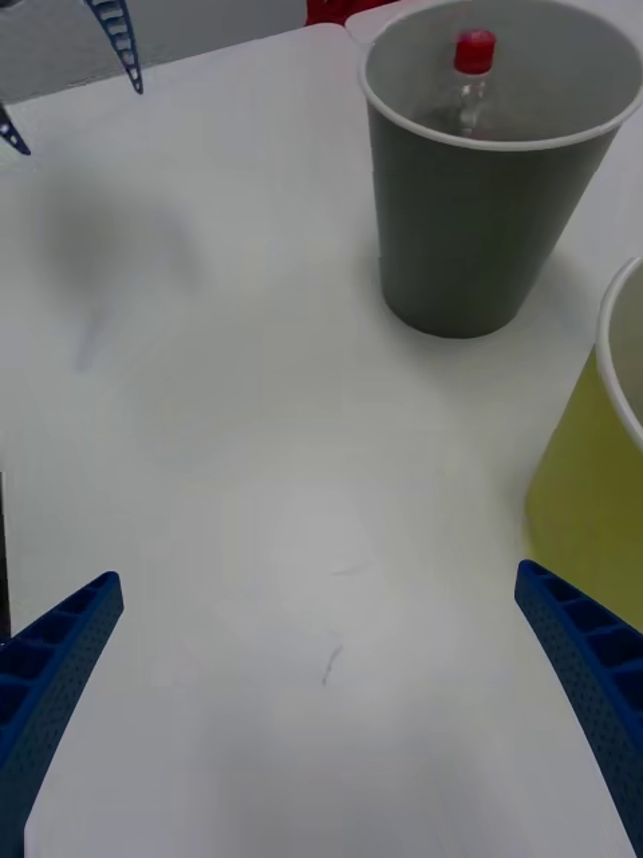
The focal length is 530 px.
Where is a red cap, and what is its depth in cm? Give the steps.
Location: (474, 51)
Endpoints: (457, 49), (492, 54)
Size in pixels = √((492 − 457)² + (54 − 49)²) = 35 px
Real size ≈ 3.0 cm
Distance = focal length × real size / size in pixels = 530 × 3.0 / 35 = 45.4 cm
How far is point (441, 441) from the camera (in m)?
0.488
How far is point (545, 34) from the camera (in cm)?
43.0
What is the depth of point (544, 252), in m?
0.449
